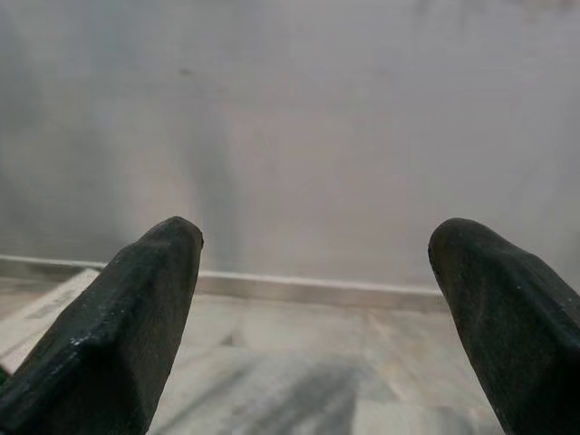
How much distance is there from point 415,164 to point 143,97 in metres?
0.645

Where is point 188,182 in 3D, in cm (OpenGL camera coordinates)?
(-25.7, 7.8, -92.6)

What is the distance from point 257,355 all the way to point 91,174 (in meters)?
0.632

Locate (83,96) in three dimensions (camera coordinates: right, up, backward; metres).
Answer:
(-0.470, 0.267, -0.832)

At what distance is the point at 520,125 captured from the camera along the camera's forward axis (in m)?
0.810

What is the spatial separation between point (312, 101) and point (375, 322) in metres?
0.659

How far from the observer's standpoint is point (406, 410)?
0.872m

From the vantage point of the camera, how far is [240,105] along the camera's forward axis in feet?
2.705

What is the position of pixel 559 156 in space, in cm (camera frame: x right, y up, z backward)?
(61.6, 13.1, -83.6)

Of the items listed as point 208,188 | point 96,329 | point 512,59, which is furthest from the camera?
point 208,188

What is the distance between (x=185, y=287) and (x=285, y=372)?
36.59 inches

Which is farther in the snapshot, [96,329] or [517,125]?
[517,125]

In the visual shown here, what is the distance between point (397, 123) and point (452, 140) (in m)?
0.134

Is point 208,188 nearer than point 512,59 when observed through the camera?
No

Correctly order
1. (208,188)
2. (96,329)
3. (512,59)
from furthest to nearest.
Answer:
1. (208,188)
2. (512,59)
3. (96,329)

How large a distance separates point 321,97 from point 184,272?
0.776 metres

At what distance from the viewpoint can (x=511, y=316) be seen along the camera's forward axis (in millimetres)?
67

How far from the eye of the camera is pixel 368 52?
2.518 ft

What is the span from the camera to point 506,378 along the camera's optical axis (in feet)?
0.225

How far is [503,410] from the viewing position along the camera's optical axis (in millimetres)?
70

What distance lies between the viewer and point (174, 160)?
89.6 centimetres

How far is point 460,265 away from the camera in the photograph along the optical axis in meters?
0.085

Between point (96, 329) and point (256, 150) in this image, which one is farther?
point (256, 150)
